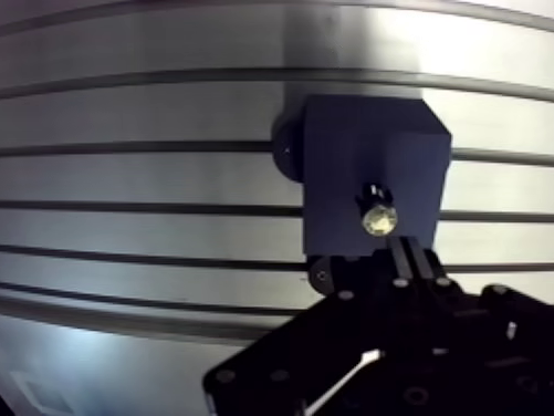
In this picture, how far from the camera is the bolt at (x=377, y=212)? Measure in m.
0.200 meters
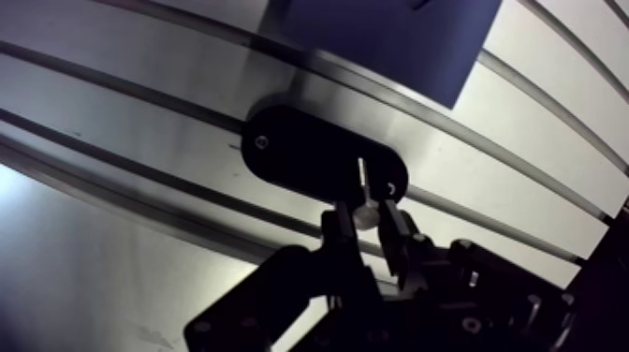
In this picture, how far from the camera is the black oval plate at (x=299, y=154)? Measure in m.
0.205 meters
